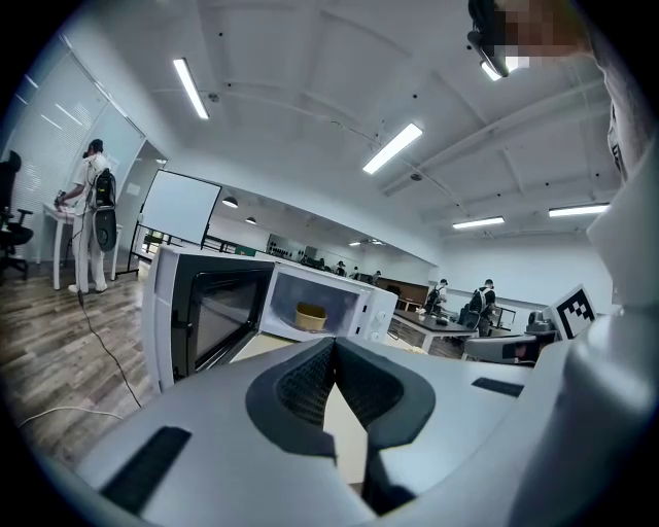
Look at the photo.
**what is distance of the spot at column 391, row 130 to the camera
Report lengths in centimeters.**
Its depth is about 202.8 cm.

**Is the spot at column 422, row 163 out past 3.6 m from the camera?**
no

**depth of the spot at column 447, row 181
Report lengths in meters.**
2.610 m or so.

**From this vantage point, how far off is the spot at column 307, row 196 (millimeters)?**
It's 3080 mm away.

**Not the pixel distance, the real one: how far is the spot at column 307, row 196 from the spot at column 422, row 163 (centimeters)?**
~238.5 cm

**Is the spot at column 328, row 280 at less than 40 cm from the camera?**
no

